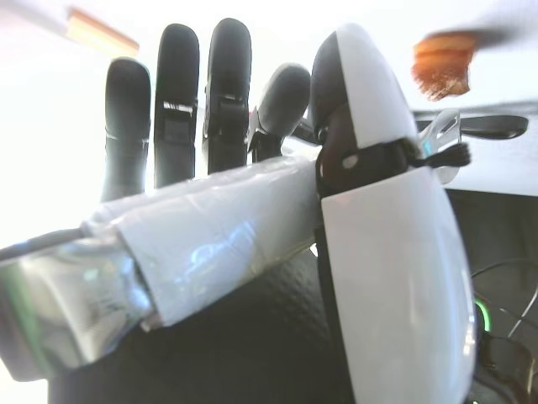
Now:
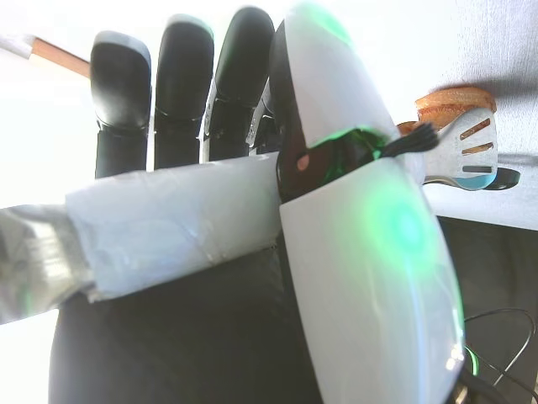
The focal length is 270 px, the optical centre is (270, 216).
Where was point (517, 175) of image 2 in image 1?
[525, 122]
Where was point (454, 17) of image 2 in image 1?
out of view
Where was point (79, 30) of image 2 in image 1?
out of view
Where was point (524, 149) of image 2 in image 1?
[531, 95]
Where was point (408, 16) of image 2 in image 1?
out of view
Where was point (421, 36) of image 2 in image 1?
out of view
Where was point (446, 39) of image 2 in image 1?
out of view
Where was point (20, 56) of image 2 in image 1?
[54, 33]
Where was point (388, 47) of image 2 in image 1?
out of view
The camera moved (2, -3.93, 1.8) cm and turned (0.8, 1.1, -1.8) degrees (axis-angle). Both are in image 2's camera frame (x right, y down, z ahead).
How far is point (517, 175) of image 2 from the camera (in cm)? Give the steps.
In image 1: (525, 122)
Lens distortion: too large to triangulate
Estimated depth ~ 20.9 cm
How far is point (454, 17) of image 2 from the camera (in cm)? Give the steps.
In image 1: out of view, so can't triangulate
Estimated depth ~ 10.8 cm
